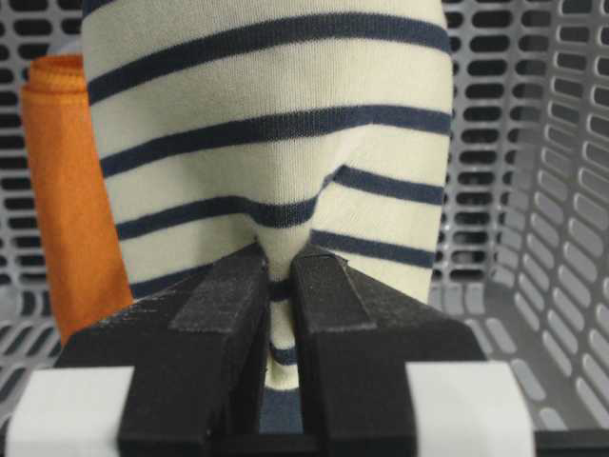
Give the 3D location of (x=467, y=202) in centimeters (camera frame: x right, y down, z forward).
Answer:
(11.7, -1.5, 40.9)

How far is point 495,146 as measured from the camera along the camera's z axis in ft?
1.269

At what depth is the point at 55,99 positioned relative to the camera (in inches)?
10.73

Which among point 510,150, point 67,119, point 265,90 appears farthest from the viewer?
point 510,150

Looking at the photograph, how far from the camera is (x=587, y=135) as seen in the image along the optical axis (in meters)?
0.323

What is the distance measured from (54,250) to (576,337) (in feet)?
0.951

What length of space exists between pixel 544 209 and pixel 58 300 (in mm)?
293

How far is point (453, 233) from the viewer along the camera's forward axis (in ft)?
1.382

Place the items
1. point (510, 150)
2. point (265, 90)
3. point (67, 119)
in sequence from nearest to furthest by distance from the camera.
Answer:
point (265, 90) → point (67, 119) → point (510, 150)

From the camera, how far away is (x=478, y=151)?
1.299 feet

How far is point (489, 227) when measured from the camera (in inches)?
16.11

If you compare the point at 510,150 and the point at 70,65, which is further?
the point at 510,150

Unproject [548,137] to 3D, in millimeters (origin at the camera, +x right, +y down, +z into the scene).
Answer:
(154, -53, 366)

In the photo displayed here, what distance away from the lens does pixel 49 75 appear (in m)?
0.271

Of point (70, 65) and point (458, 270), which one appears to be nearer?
point (70, 65)

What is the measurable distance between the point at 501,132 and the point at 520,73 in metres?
0.037

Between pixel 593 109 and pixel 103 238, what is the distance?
26.4 cm

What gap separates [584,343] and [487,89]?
0.532 feet

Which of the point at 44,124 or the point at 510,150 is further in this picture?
the point at 510,150

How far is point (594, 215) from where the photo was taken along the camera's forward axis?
1.087 ft

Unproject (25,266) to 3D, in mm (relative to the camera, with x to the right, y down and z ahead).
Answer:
(-197, 30, 442)

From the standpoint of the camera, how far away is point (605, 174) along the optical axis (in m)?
0.315

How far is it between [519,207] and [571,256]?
61 millimetres
